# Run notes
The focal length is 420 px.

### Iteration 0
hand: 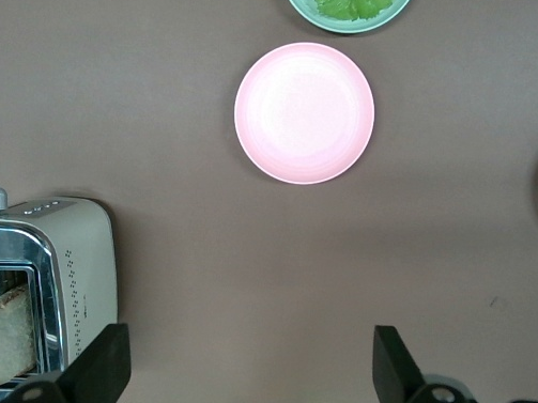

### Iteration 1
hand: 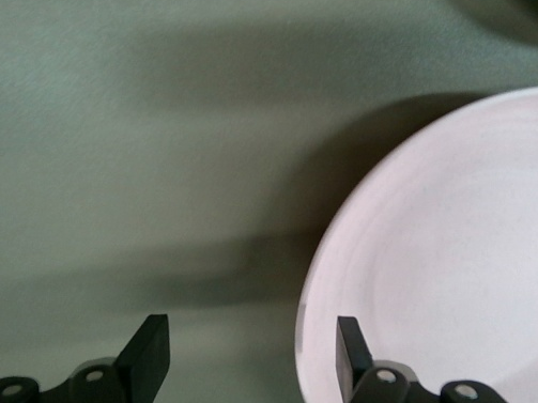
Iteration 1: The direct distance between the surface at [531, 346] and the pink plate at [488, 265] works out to 59 mm.
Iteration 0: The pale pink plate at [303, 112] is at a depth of 613 mm.
